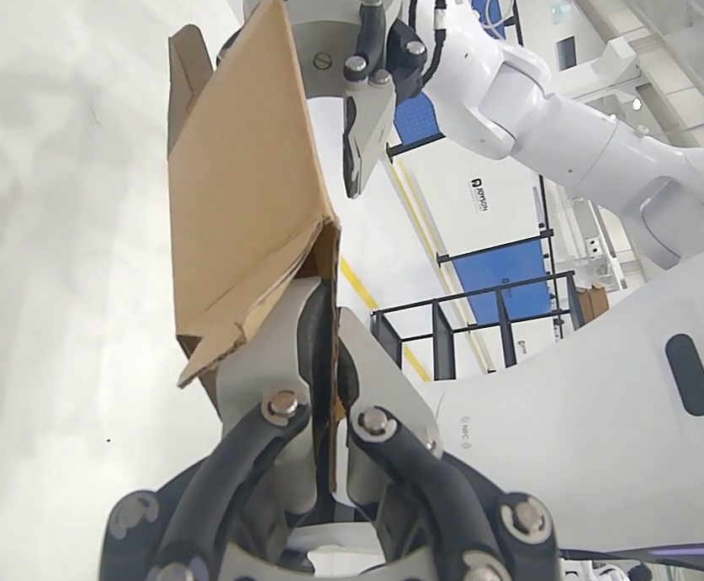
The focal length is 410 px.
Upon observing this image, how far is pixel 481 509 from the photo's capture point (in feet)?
0.226

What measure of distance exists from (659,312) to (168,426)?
1.452 feet

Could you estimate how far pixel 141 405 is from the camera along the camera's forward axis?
30.5 cm

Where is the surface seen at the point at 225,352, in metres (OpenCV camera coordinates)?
(-0.031, 0.015, 0.097)

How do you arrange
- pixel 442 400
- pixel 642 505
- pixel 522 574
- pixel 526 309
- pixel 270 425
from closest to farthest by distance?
pixel 522 574 < pixel 270 425 < pixel 642 505 < pixel 442 400 < pixel 526 309

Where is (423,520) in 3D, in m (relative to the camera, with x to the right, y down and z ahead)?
(0.013, 0.040, 0.068)

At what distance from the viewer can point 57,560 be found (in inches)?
8.69

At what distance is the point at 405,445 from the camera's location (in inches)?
3.23

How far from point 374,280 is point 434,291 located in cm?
138.8

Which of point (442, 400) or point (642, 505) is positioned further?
point (442, 400)

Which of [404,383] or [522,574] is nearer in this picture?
[522,574]

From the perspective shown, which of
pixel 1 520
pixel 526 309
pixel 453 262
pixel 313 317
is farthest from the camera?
pixel 453 262

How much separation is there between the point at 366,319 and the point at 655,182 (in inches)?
74.07

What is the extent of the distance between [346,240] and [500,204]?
2011mm

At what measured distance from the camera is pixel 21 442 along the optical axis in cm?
22.1

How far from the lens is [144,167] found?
1.185 feet

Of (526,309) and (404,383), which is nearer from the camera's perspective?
(404,383)

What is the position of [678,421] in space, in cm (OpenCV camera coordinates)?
(25.5, 10.2, 30.7)

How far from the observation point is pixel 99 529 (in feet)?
0.821

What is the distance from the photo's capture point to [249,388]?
93 mm

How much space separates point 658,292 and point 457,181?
3504 millimetres

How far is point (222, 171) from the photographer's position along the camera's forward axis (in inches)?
5.14

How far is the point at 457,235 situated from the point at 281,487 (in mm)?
4024
